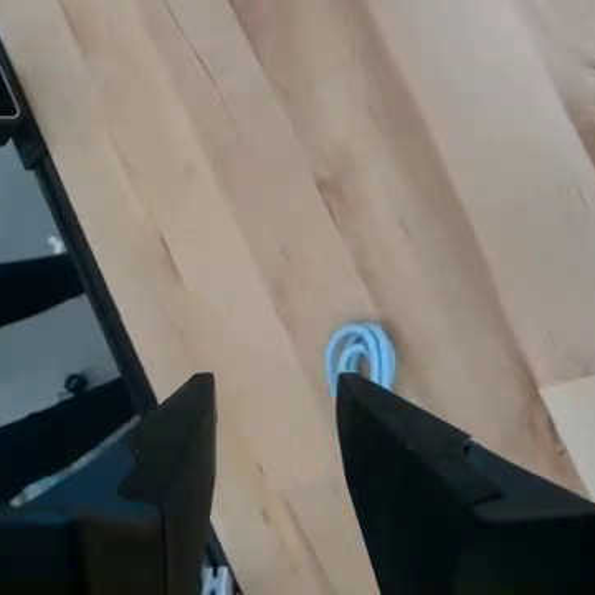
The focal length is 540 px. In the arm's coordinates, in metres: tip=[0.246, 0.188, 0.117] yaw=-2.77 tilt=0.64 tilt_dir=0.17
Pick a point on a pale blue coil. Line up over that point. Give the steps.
Pale blue coil: pixel (366, 357)
Spot straight below the gripper: (455, 285)
Error right in the image: about -0.033 m
Error up in the image: about -0.036 m
Image right, in the arm's axes = (cos(yaw), sin(yaw)) = (cos(-2.77), sin(-2.77)) = (-0.932, -0.363)
Image up, in the arm's axes = (-sin(yaw), cos(yaw)) = (0.363, -0.932)
Move = error right * image right + error up * image up = -0.033 * (-0.932, -0.363) + (-0.036) * (0.363, -0.932) = (0.018, 0.046) m
New position = tip + move = (0.246, 0.188) + (0.018, 0.046) = (0.264, 0.234) m
Length of the move = sqrt(0.018^2 + 0.046^2) = 0.049 m
Lined up before moving (within 0.02 m)? 0.049 >= 0.02, so no
